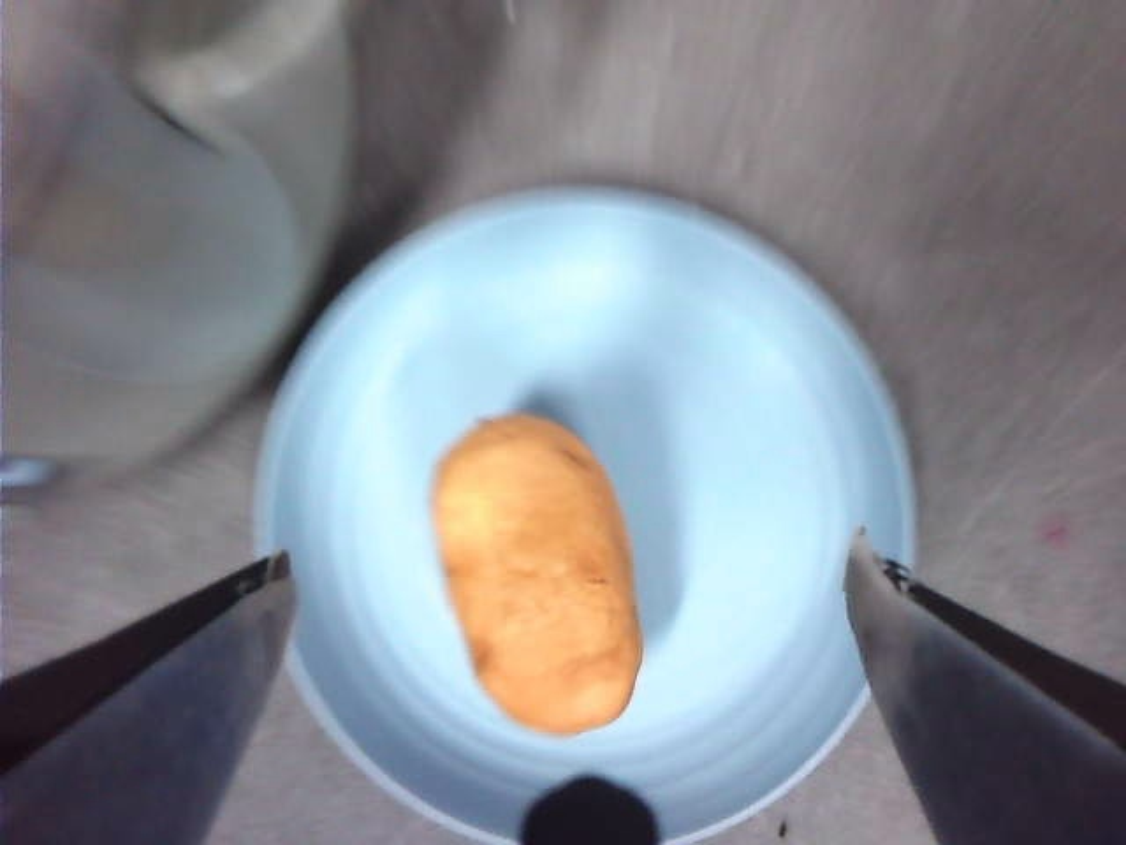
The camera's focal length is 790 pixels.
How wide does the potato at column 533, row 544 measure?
50 millimetres
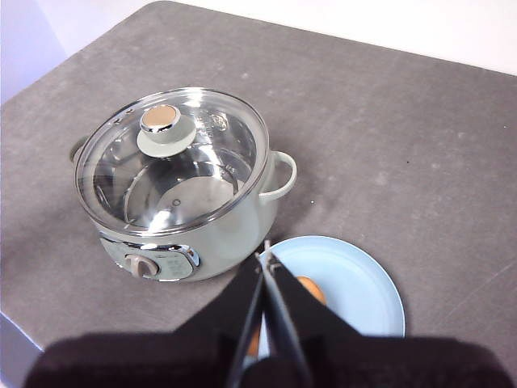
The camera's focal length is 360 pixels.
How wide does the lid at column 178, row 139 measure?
235 millimetres
